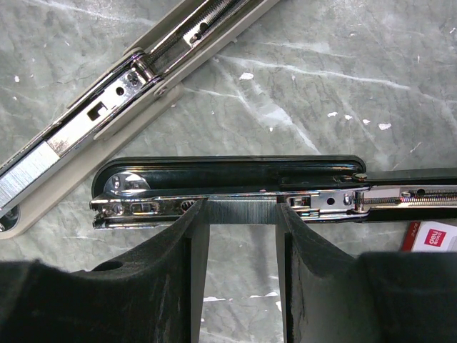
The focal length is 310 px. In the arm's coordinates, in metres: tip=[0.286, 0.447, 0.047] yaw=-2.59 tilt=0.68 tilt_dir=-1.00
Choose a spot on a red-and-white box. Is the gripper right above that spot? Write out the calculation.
Red-and-white box: at (433, 236)
Spot straight below the gripper: (245, 208)
Gap right in the picture: about 0.107 m
Gap up in the picture: about -0.025 m
Picture right, in the arm's axes = (cos(yaw), sin(yaw)) = (cos(-2.59), sin(-2.59)) = (-0.852, -0.524)
Picture up, in the arm's axes = (-sin(yaw), cos(yaw)) = (0.524, -0.852)
Move = gap right * picture right + gap up * picture up = 0.107 * (-0.852, -0.524) + (-0.025) * (0.524, -0.852) = (-0.104, -0.035) m
Goal = tip + move = (0.286, 0.447) + (-0.104, -0.035) = (0.182, 0.412) m
Length of the move = sqrt((-0.104)^2 + (-0.035)^2) = 0.110 m
Lined up (within 0.02 m)? 0.110 >= 0.02, so no
